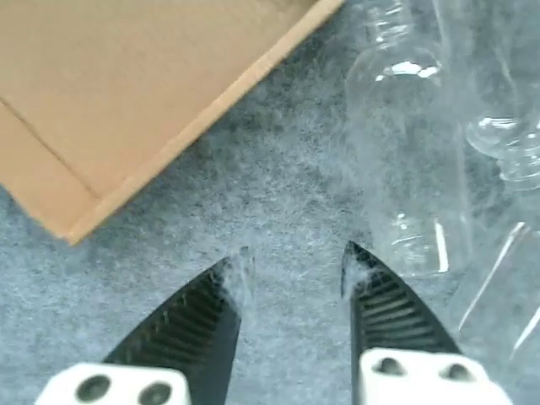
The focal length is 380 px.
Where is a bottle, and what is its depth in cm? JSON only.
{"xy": [403, 132], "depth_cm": 17.8}
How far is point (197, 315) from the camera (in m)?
0.101
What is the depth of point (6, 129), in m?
0.163
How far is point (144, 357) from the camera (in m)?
0.084
